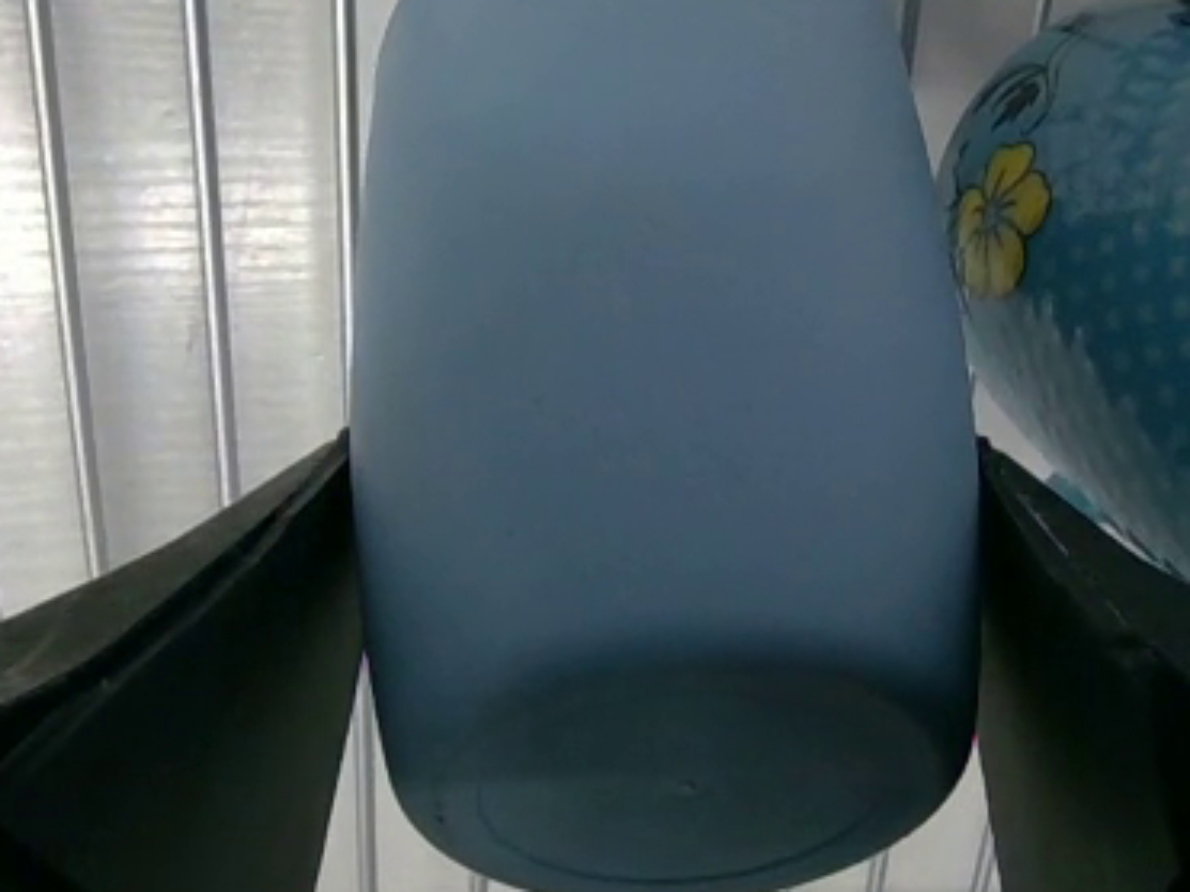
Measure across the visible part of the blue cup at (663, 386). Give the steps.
Actual span ~ 6.2 cm
Edges: (354, 386), (967, 386)
Span in pixels = 967 - 354 = 613 px
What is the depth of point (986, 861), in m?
0.358
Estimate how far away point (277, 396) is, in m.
0.279
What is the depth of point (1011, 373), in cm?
19.3
